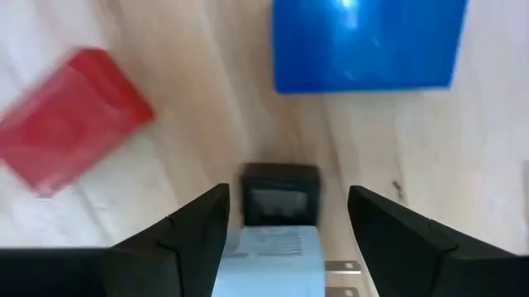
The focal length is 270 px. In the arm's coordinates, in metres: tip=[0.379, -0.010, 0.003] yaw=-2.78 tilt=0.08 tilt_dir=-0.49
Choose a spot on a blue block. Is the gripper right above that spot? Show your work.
Blue block: at (353, 44)
Spot straight below the gripper: (290, 195)
Offset right in the picture ≈ 0.018 m
Offset up in the picture ≈ 0.057 m
Picture right, in the arm's axes = (cos(yaw), sin(yaw)) = (cos(-2.78), sin(-2.78)) = (-0.935, -0.354)
Picture up, in the arm's axes = (-sin(yaw), cos(yaw)) = (0.354, -0.935)
Move = offset right * picture right + offset up * picture up = 0.018 * (-0.935, -0.354) + 0.057 * (0.354, -0.935) = (0.003, -0.060) m
Goal = tip + move = (0.379, -0.010) + (0.003, -0.060) = (0.382, -0.070) m
Distance to move = sqrt(0.003^2 + (-0.060)^2) = 0.060 m
Lined up (within 0.02 m)? 0.060 >= 0.02, so no
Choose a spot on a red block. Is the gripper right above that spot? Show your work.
Red block: at (79, 112)
Spot straight below the gripper: (290, 195)
Offset right in the picture ≈ -0.083 m
Offset up in the picture ≈ 0.033 m
Picture right, in the arm's axes = (cos(yaw), sin(yaw)) = (cos(-2.78), sin(-2.78)) = (-0.935, -0.354)
Picture up, in the arm's axes = (-sin(yaw), cos(yaw)) = (0.354, -0.935)
Move = offset right * picture right + offset up * picture up = -0.083 * (-0.935, -0.354) + 0.033 * (0.354, -0.935) = (0.089, -0.001) m
Goal = tip + move = (0.379, -0.010) + (0.089, -0.001) = (0.468, -0.011) m
Distance to move = sqrt(0.089^2 + (-0.001)^2) = 0.089 m
Lined up (within 0.02 m)? 0.089 >= 0.02, so no
